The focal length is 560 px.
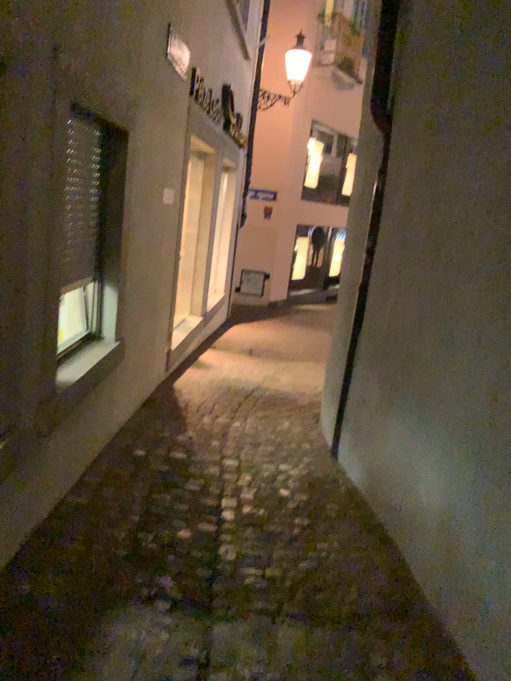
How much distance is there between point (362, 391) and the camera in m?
3.29

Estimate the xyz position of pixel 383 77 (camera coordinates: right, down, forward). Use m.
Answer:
(0.73, -1.46, 3.21)

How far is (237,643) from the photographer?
190 centimetres

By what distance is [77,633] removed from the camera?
1.82 meters

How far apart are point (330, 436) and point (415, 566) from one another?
5.18ft

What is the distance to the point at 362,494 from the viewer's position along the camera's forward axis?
123 inches

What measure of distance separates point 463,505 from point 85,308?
6.90ft

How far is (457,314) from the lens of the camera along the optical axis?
216 centimetres

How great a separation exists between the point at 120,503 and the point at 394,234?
194 centimetres

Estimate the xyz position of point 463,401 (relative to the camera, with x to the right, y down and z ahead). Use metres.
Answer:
(0.76, 0.25, 2.05)

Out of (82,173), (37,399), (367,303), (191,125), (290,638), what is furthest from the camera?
(191,125)

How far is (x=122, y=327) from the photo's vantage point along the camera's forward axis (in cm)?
374

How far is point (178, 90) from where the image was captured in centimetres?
421

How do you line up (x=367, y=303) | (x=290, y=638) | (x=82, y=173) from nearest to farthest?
1. (x=290, y=638)
2. (x=82, y=173)
3. (x=367, y=303)

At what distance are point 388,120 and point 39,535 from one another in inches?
106

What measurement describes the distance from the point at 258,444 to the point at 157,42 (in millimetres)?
2631

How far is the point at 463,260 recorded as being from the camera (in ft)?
7.03

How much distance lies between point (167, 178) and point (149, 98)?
91 cm

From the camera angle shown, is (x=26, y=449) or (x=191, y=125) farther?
(x=191, y=125)

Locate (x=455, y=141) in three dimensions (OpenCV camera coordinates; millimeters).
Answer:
(795, -761, 2234)

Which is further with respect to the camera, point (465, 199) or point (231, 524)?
point (231, 524)

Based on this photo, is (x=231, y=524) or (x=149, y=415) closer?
(x=231, y=524)

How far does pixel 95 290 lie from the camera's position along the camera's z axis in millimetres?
3119
